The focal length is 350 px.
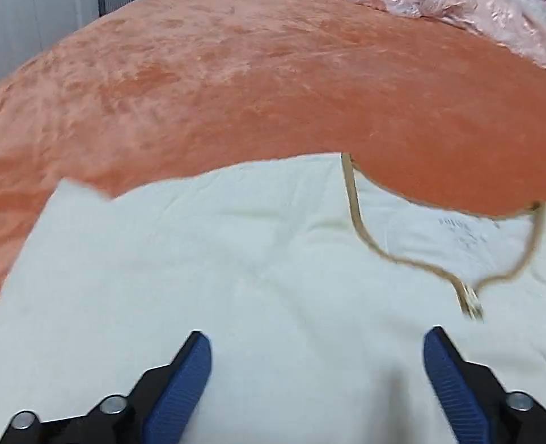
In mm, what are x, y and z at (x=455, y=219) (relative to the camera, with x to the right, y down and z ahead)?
(129, -3, 225)

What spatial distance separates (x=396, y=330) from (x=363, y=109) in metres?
0.26

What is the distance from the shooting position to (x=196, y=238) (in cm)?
17.6

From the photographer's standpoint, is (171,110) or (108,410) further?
(171,110)

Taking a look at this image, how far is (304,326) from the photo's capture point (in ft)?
0.50

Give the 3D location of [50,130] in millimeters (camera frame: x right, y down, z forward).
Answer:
(-221, -91, 285)

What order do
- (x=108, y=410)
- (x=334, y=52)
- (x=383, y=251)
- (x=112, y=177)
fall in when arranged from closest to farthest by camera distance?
(x=108, y=410) < (x=383, y=251) < (x=112, y=177) < (x=334, y=52)

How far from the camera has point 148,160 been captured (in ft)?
0.86

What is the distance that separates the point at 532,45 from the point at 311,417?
116.1 cm

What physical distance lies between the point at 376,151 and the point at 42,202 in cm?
27.7

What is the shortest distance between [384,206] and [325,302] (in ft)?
0.31

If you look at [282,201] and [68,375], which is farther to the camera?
[282,201]

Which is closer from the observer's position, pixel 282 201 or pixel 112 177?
pixel 282 201

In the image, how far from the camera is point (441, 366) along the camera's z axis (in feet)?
0.29

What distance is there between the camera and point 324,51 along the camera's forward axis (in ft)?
1.51

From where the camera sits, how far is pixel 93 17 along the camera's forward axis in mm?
1211

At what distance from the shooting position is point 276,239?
0.597 ft

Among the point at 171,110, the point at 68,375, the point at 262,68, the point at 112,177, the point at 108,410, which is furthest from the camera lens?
the point at 262,68

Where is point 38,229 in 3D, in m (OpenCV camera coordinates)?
(-0.136, 0.002, 0.169)

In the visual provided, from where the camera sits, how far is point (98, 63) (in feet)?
1.29

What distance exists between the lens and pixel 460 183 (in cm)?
27.3

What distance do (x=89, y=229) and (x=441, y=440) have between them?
7.88 inches

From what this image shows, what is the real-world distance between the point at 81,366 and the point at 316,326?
106 millimetres
